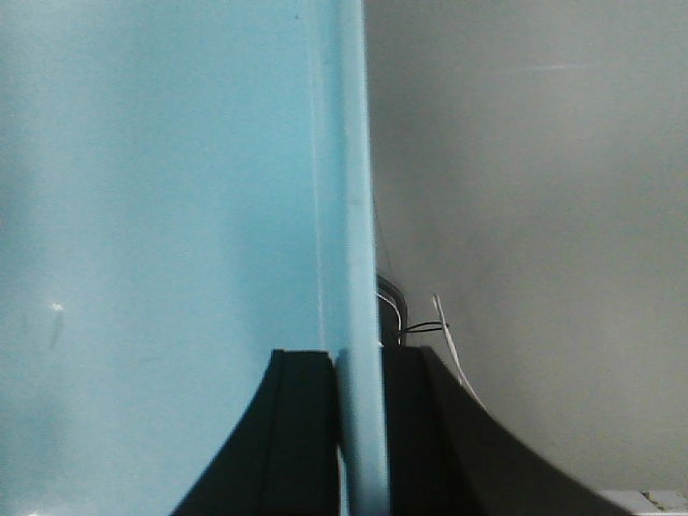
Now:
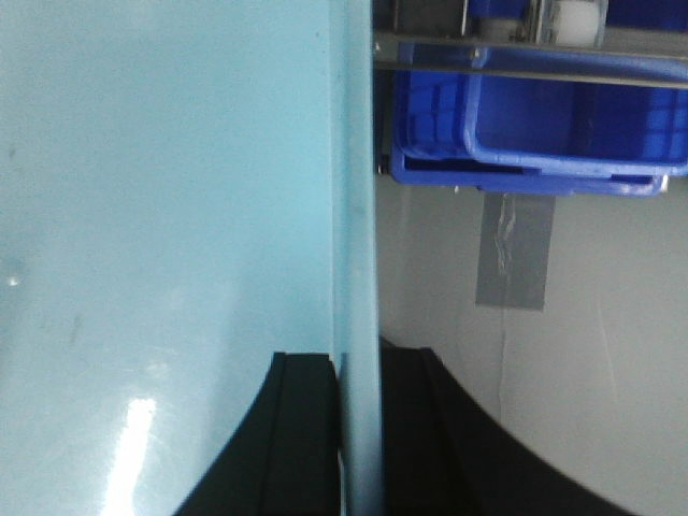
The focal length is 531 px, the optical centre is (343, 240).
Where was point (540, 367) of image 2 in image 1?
[524, 298]
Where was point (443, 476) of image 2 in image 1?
on the gripper
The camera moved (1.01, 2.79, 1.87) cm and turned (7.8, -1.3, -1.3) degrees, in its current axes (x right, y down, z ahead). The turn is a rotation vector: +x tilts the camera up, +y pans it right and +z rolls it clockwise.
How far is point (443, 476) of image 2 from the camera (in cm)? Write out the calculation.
Same point in image 1: it moves with the camera, so can't triangulate
Estimated depth ≈ 7.6 cm
